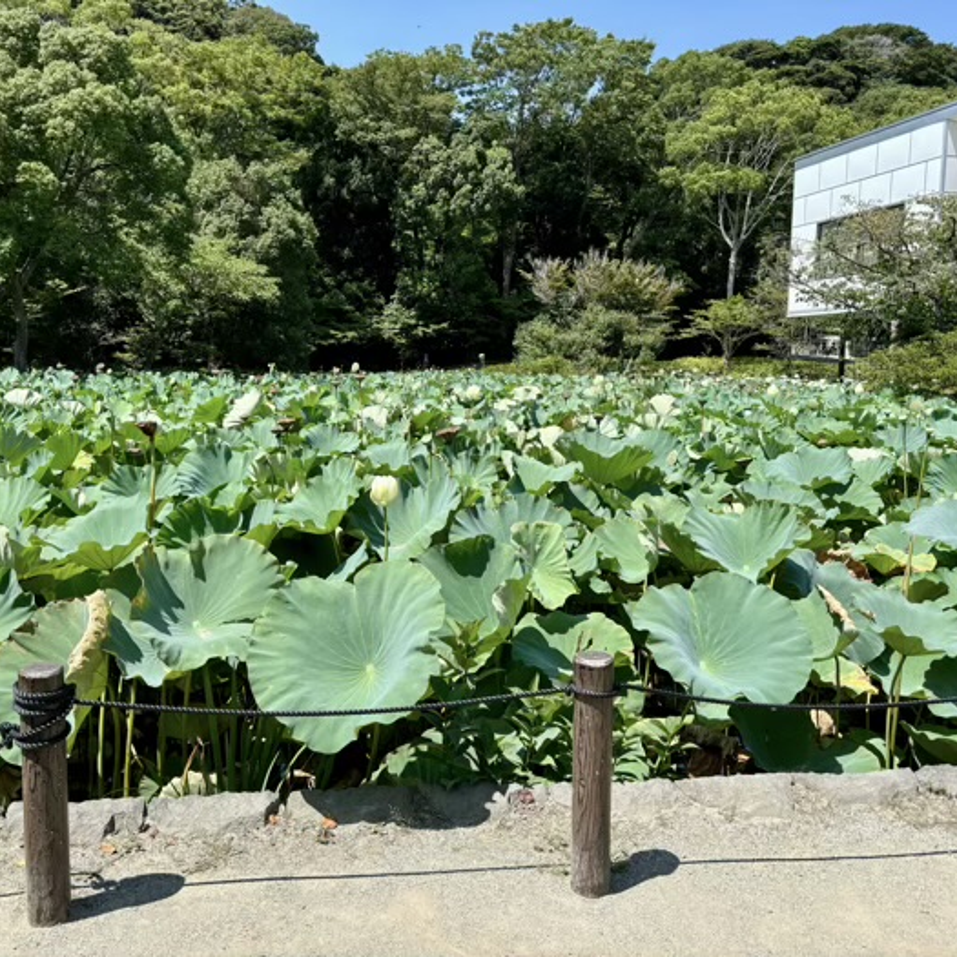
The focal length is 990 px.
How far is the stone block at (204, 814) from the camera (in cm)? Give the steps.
Edge pixels: (145, 820), (277, 809)
Physical size ≈ 29.3 cm
Size in pixels = √((277 − 145)² + (820 − 809)²) = 132 px
Depth = focal length × physical size ÷ size in pixels = 990 × 29.3 ÷ 132 = 219.8 cm
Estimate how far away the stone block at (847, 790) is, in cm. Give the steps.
Edge pixels: (794, 790), (918, 785)
Physical size ≈ 29.3 cm
Size in pixels = √((918 − 794)² + (790 − 785)²) = 124 px
Depth = focal length × physical size ÷ size in pixels = 990 × 29.3 ÷ 124 = 233.9 cm
